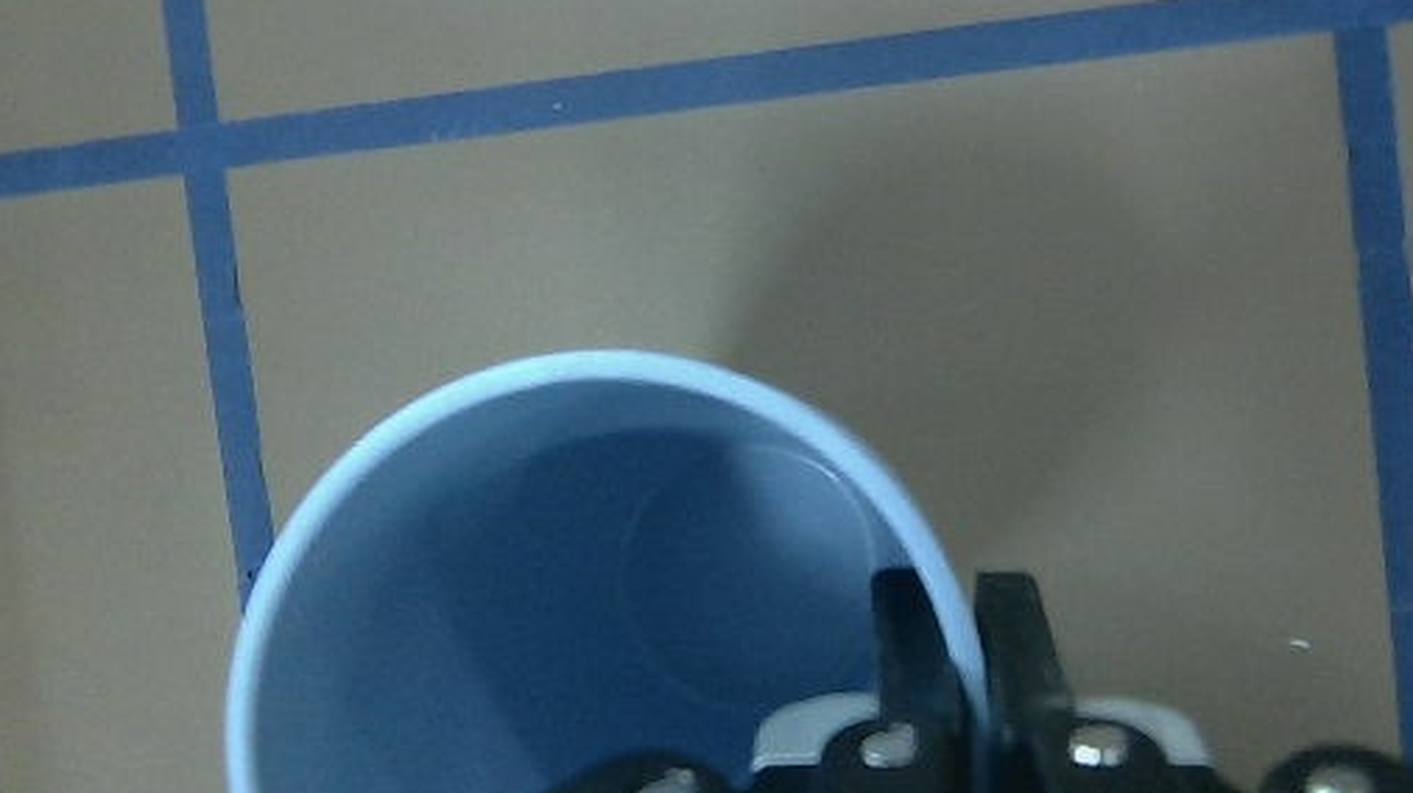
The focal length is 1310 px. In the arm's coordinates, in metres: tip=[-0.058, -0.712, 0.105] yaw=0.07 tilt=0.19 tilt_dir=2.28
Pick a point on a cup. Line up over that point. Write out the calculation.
Cup: pixel (579, 559)
Where the gripper would land: (960, 656)
Error right in the picture ≈ -0.068 m
Error up in the picture ≈ -0.001 m
Picture right, in the arm's axes = (cos(yaw), sin(yaw)) = (cos(0.07), sin(0.07)) = (0.998, 0.070)
Picture up, in the arm's axes = (-sin(yaw), cos(yaw)) = (-0.070, 0.998)
Move = error right · picture right + error up · picture up = -0.068 · (0.998, 0.070) + (-0.001) · (-0.070, 0.998) = (-0.068, -0.006) m
New position = tip + move = (-0.058, -0.712) + (-0.068, -0.006) = (-0.126, -0.718) m
Length of the move = √((-0.068)² + (-0.006)²) = 0.068 m
Lined up to begin with (within 0.02 m)? 0.068 ≥ 0.02, so no
